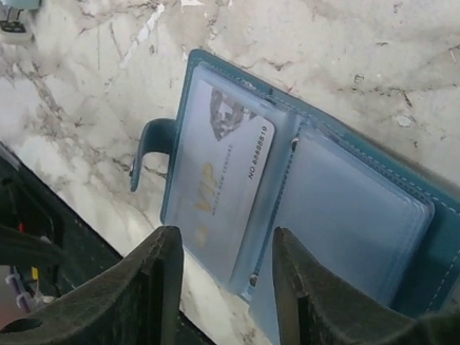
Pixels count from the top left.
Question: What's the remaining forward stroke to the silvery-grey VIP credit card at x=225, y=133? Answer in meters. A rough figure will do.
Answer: 0.07 m

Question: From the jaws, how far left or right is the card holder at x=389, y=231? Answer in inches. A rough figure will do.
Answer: Right: 2 in

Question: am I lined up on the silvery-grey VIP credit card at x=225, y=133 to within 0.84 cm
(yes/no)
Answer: No

